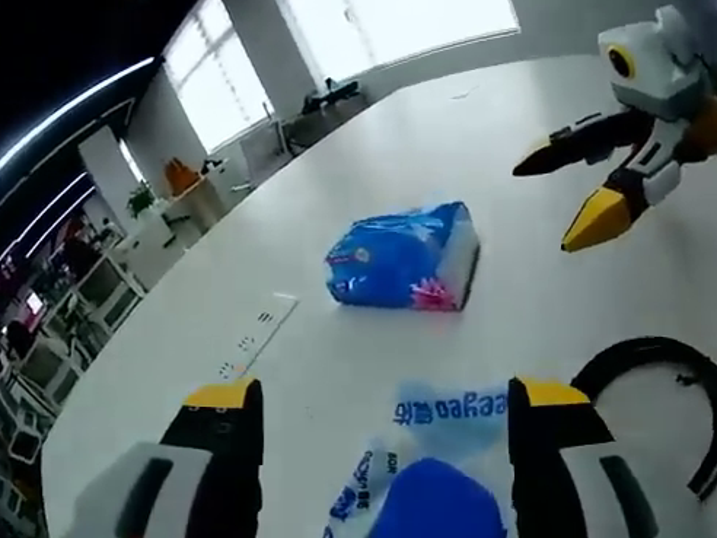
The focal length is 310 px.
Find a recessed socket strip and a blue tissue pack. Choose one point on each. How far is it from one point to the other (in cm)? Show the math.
Recessed socket strip: pixel (255, 322), depth: about 35.8 cm
Blue tissue pack: pixel (405, 258), depth: about 25.4 cm
Offset across the image: about 21.0 cm
Depth offset = 35.8 - 25.4 = 10.4 cm
Total distance = sqrt(offset across the image^2 + depth offset^2) = sqrt(21.0^2 + 10.4^2) = 23.4 cm
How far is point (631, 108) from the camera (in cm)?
17.5
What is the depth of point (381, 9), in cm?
188.8
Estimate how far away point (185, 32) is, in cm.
250.6
